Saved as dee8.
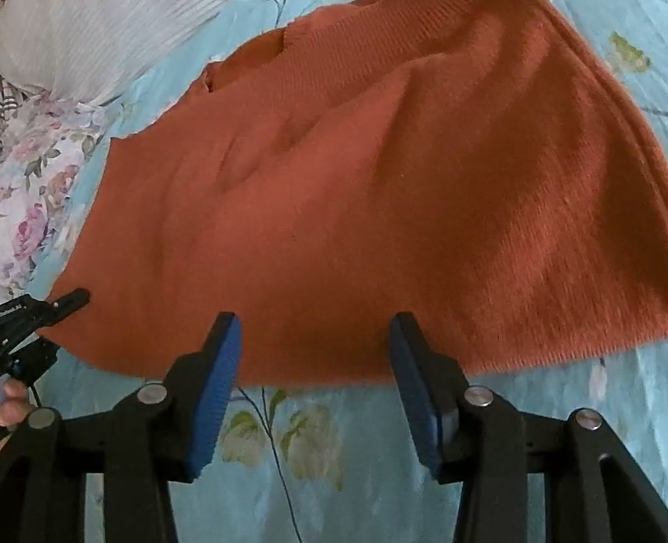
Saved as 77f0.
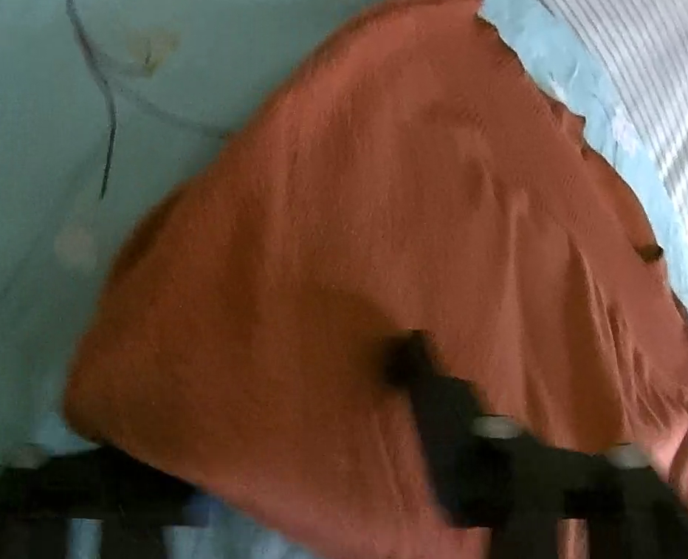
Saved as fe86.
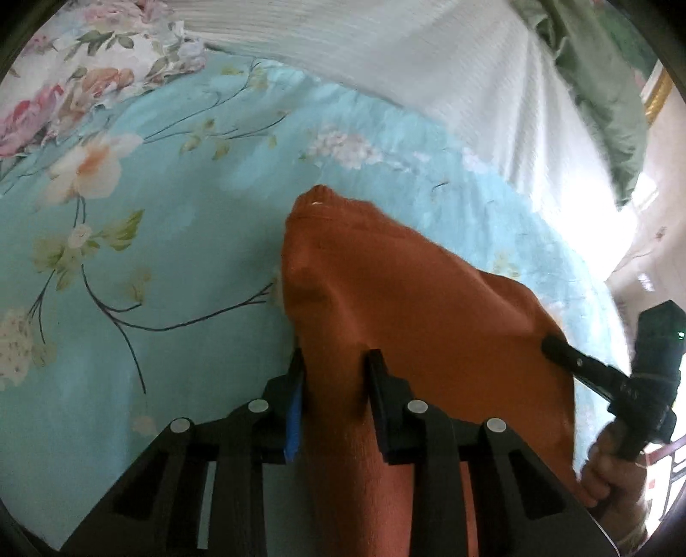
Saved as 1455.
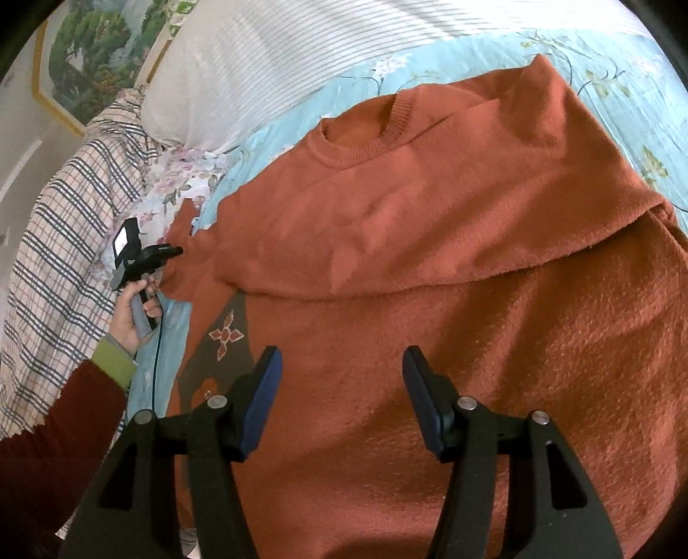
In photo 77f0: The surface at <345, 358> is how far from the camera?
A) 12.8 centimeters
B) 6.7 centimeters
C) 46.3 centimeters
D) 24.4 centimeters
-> A
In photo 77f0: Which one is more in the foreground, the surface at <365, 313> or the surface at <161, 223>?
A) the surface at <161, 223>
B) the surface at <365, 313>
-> A
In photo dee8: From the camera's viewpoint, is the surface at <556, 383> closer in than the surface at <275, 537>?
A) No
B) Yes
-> B
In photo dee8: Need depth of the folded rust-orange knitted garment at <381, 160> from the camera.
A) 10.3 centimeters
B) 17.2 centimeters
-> B
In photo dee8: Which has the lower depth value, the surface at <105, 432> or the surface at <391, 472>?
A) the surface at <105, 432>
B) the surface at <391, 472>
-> A
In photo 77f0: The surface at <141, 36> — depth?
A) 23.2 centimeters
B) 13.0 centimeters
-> B
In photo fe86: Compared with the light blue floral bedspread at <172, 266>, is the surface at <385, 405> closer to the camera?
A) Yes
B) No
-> A
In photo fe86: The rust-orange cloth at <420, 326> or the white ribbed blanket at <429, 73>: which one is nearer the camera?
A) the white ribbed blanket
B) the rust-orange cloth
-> B
